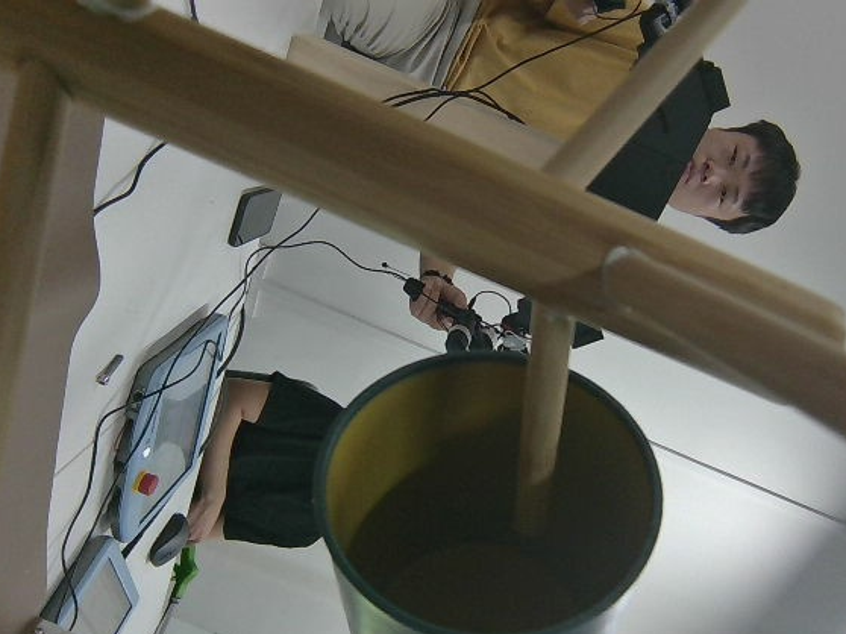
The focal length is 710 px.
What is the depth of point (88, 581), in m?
0.91
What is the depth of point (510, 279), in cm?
14.1
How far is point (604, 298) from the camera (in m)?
0.14
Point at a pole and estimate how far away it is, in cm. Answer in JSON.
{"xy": [417, 169], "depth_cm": 13.4}
